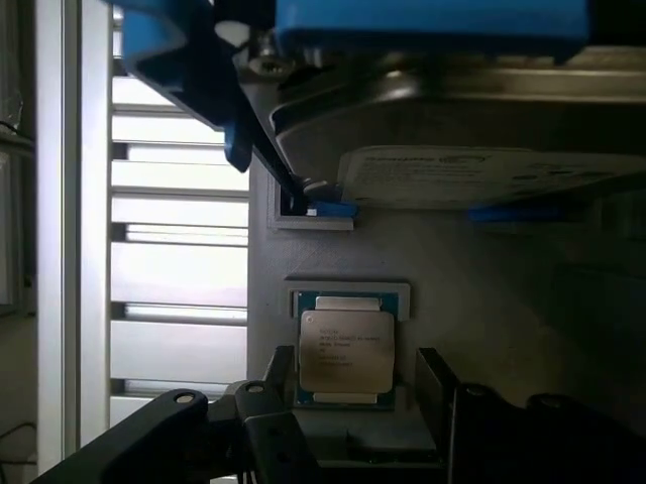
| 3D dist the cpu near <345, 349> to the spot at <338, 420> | 4.1 centimetres. |
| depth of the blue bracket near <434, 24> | 3.1 centimetres. |
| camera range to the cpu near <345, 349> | 17.7 centimetres. |
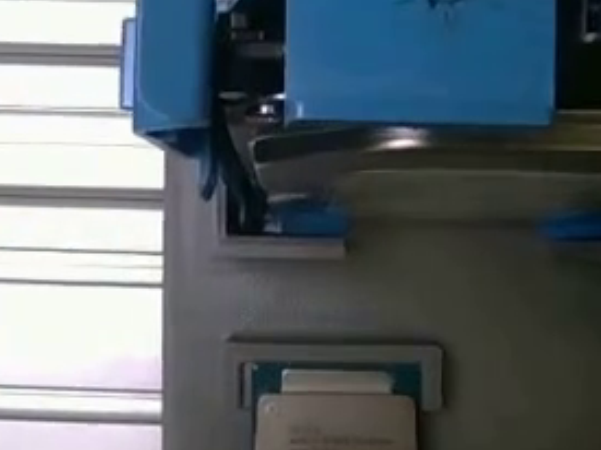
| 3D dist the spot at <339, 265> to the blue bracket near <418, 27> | 15.6 centimetres. |
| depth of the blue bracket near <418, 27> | 8.3 centimetres. |
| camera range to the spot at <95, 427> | 24.2 centimetres. |
